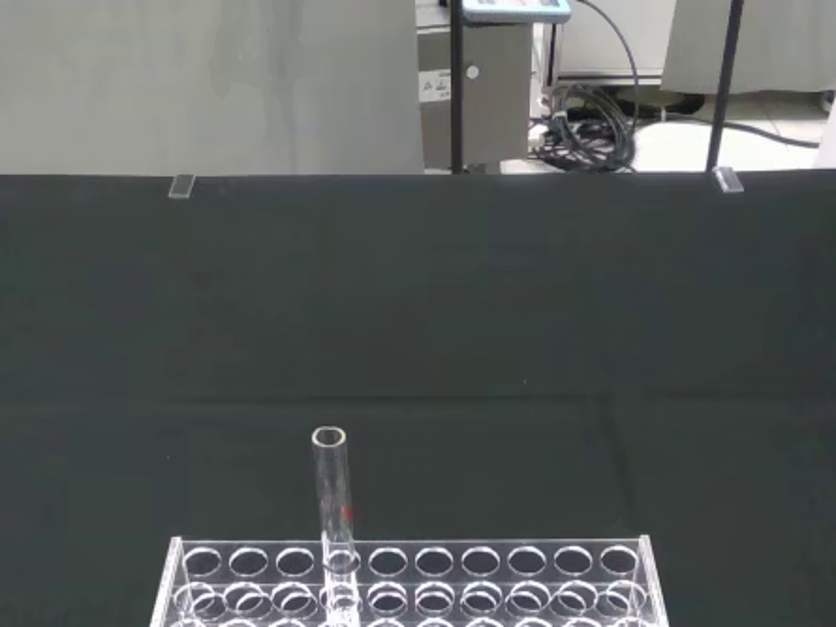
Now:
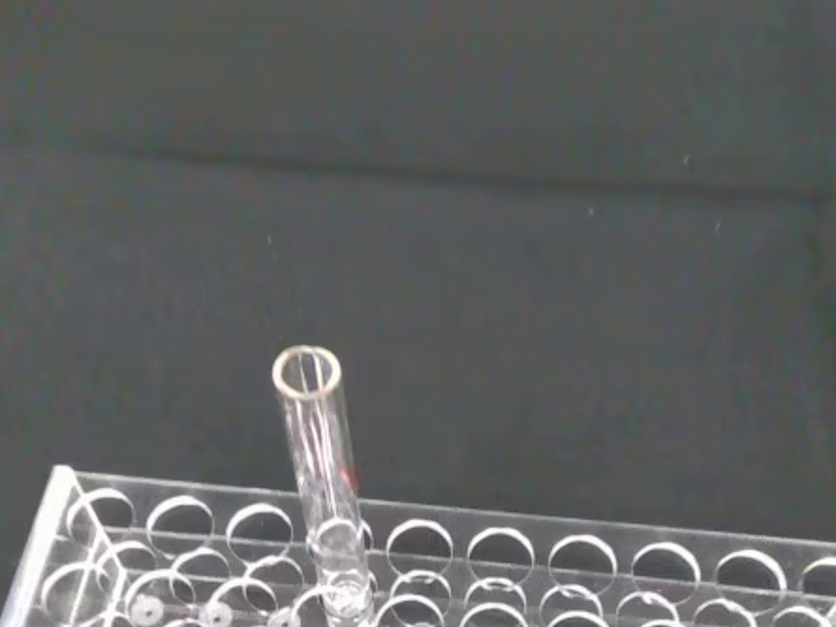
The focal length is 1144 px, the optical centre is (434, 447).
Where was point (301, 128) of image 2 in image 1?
[277, 378]
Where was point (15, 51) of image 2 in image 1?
[81, 348]
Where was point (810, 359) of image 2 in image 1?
[610, 479]
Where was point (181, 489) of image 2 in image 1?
[245, 544]
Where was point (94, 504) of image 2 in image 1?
[196, 555]
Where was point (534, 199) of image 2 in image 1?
[431, 406]
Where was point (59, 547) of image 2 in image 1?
[179, 575]
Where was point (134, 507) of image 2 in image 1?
[219, 555]
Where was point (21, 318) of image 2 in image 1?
[109, 495]
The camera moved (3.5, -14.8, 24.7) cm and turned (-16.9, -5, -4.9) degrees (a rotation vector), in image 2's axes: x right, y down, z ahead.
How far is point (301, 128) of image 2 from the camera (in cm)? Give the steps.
Same point in image 1: (277, 378)
Lens distortion: small
Without the rotation = (277, 378) rotated by (16.9, 5, 4.9) degrees = (393, 15)
Parallax in y = 15 - 128 = -113 px
Pixels from centre = 15 - 447 = -432 px
Depth = (focal length · move down - pixels from centre · move ahead) / parallax = (1144 · (-14.8) - (-432) · 24.7) / (-113) = (-16931.2 - (-10670.4)) / (-113) = -6260.8 / (-113) = 55.4 cm
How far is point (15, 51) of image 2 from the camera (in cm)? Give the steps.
Same point in image 1: (81, 348)
Lens distortion: small
Without the rotation = (81, 348) rotated by (16.9, 5, 4.9) degrees = (191, -33)
Parallax in x = 191 - 15 = 176 px
Pixels from centre = 191 - 434 = -243 px
Depth = (focal length · move right - pixels from centre · move ahead) / parallax = (1144 · 3.5 - (-243) · 24.7) / 176 = (4004 - (-6002.1)) / 176 = 10006.1 / 176 = 56.9 cm
